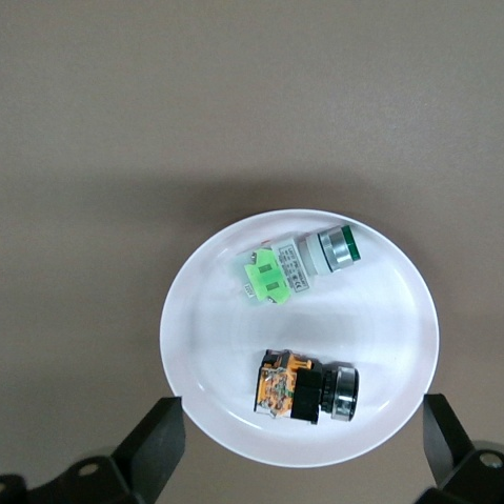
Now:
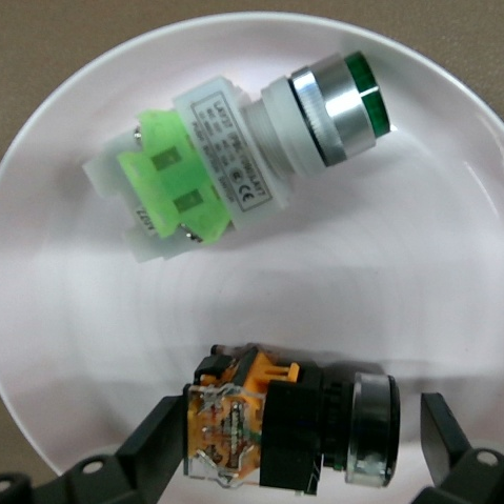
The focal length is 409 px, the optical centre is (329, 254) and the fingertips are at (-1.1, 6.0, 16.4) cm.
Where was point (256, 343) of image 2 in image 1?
[288, 349]
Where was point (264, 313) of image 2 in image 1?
[295, 334]
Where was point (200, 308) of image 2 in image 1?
[263, 330]
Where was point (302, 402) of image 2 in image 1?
[313, 378]
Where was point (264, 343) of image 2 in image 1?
[293, 349]
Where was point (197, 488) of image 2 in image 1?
[259, 418]
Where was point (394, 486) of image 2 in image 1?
[354, 421]
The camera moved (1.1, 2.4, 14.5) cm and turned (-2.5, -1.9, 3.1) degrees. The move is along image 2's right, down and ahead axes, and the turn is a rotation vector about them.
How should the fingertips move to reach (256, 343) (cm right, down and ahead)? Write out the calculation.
Match in image 1: (288, 349)
Lens distortion: small
Without the rotation = (288, 349) rotated by (2.5, 1.9, -3.1) degrees = (307, 332)
Parallax in x = 307 - 256 = 51 px
Pixels from centre = 307 - 329 = -22 px
Depth = (focal length * move right - pixels from centre * move ahead) / parallax = (409 * 1.1 - (-22) * 14.5) / 51 = (449.9 - (-319)) / 51 = 768.9 / 51 = 15.1 cm
Right of the camera = (x - centre x) * depth / focal length = (256 - 329) * 15.1 / 409 = -2.7 cm
Down from the camera = (y - centre y) * depth / focal length = (343 - 254) * 15.1 / 409 = 3.3 cm
Offset = (right, down, depth) - fingertips = (-2.7, 3.3, 15.1) - (-1.1, 6.0, 16.4) = (-1.6, -2.7, -1.3) cm
Would closing now pinch that exact spot? no
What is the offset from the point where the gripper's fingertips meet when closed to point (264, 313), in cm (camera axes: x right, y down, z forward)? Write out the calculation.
Match in image 1: (295, 334)
Lens distortion: small
Without the rotation = (295, 334) rotated by (2.5, 1.9, -3.1) degrees = (313, 317)
Parallax in x = 313 - 264 = 49 px
Pixels from centre = 313 - 329 = -16 px
Depth = (focal length * move right - pixels from centre * move ahead) / parallax = (409 * 1.1 - (-16) * 14.5) / 49 = (449.9 - (-232)) / 49 = 681.9 / 49 = 13.9 cm
Right of the camera = (x - centre x) * depth / focal length = (264 - 329) * 13.9 / 409 = -2.2 cm
Down from the camera = (y - centre y) * depth / focal length = (313 - 254) * 13.9 / 409 = 2.0 cm
Offset = (right, down, depth) - fingertips = (-2.2, 2.0, 13.9) - (-1.1, 6.0, 16.4) = (-1.1, -4.0, -2.5) cm
Would closing now pinch that exact spot? no
